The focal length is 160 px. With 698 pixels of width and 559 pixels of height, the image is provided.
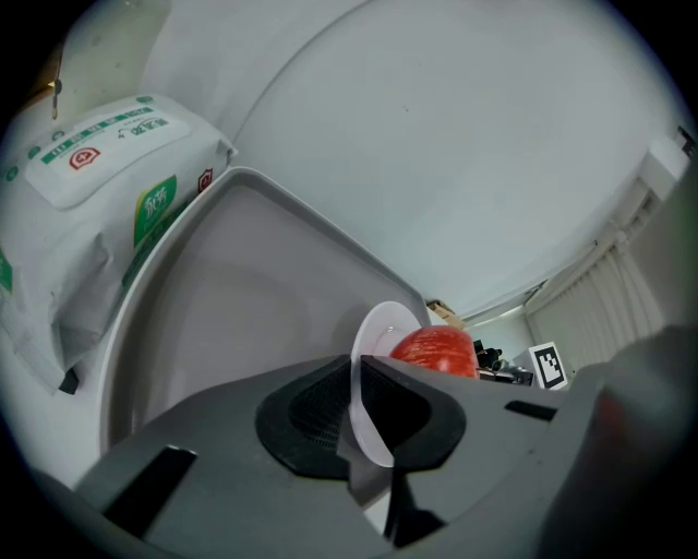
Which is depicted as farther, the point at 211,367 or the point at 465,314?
the point at 465,314

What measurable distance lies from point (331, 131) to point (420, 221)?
0.943ft

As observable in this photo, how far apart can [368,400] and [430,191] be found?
0.386m

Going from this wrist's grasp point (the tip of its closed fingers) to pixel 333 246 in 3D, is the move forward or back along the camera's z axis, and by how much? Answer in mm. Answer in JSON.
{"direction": "forward", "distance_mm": 89}

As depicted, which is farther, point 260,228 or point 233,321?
point 260,228

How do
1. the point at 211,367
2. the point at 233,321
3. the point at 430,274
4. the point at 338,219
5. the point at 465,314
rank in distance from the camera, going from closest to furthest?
1. the point at 211,367
2. the point at 233,321
3. the point at 338,219
4. the point at 430,274
5. the point at 465,314

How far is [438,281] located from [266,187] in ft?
2.446

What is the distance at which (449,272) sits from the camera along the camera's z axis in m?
0.641

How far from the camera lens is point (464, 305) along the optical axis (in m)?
1.147

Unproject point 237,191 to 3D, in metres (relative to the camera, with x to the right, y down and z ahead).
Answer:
(-0.103, -0.077, 0.120)

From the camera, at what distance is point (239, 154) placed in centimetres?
20.5

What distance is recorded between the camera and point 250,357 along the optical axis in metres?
0.084

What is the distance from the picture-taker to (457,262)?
1.905 ft

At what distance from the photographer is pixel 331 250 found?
192 mm

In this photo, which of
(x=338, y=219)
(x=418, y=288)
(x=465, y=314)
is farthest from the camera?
(x=465, y=314)

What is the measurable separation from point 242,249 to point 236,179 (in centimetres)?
7.0

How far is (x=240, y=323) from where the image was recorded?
8.8 centimetres

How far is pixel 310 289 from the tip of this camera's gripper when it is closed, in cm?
7.1

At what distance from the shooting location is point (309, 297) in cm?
14.0

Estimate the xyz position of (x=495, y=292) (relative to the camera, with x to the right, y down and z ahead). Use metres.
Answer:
(1.111, 0.111, 1.031)

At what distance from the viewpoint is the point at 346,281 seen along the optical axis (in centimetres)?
19.1

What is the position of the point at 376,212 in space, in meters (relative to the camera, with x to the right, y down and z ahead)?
(0.056, -0.147, 0.353)

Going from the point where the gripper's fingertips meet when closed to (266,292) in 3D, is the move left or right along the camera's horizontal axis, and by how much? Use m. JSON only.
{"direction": "left", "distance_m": 0.070}

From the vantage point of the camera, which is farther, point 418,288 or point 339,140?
point 418,288

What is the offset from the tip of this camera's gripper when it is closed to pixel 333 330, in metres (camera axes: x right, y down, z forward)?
(-0.025, -0.005, 0.035)

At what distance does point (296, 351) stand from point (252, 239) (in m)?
0.093

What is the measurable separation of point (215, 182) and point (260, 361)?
130mm
